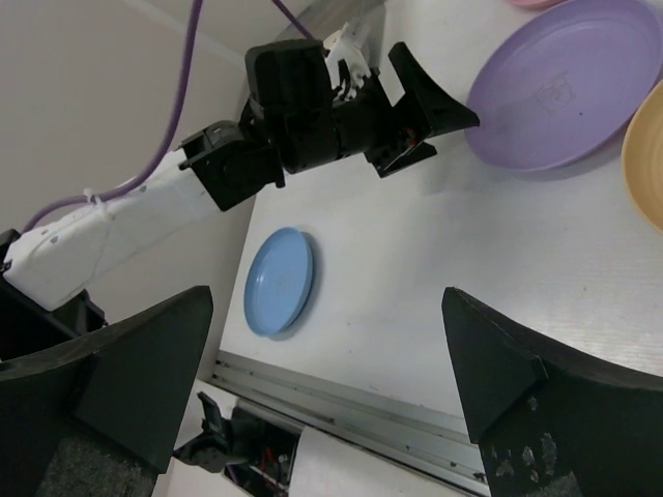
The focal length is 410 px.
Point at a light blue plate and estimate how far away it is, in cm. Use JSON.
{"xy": [280, 279], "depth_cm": 74.0}
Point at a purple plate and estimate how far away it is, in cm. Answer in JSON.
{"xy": [574, 72], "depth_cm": 42.7}
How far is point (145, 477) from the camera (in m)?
0.102
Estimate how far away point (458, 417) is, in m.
0.413
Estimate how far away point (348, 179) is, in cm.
68.0
